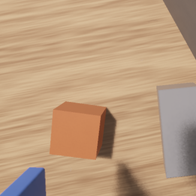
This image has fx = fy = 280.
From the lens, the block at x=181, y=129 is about 17.0 centimetres away.
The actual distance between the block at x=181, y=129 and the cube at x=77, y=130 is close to 6.4 centimetres.
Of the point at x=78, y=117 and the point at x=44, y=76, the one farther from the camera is the point at x=44, y=76.
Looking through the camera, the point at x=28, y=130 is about 21.0 centimetres away.
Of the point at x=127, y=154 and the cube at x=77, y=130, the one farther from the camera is the point at x=127, y=154.
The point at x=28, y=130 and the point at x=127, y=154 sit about 7.2 centimetres from each other.
